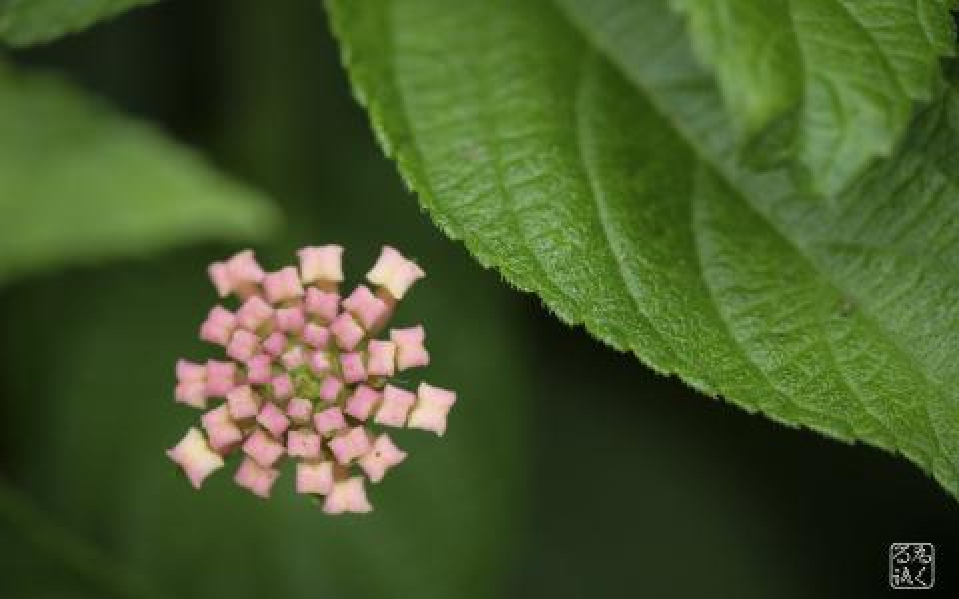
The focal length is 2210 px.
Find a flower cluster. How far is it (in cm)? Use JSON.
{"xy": [306, 378], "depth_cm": 17.7}
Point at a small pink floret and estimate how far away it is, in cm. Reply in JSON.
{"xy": [194, 458], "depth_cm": 17.7}
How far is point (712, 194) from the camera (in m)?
0.191
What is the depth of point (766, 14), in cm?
16.9
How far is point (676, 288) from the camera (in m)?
0.183
